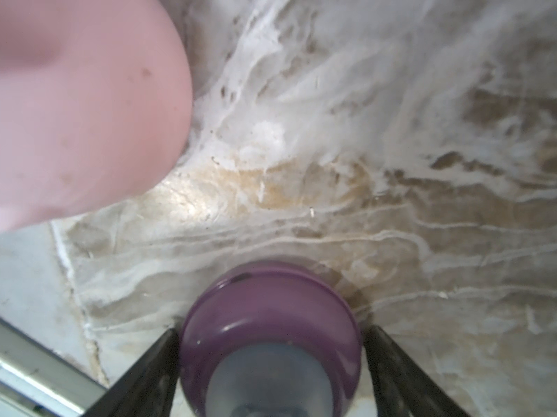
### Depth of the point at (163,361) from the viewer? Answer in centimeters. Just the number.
8.0

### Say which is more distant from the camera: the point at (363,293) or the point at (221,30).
point at (363,293)

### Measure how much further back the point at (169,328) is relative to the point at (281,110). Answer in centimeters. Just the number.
2.0

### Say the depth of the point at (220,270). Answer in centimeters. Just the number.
8.9

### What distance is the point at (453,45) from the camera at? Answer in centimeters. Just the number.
7.1

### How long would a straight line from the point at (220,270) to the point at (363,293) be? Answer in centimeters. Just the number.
5.6

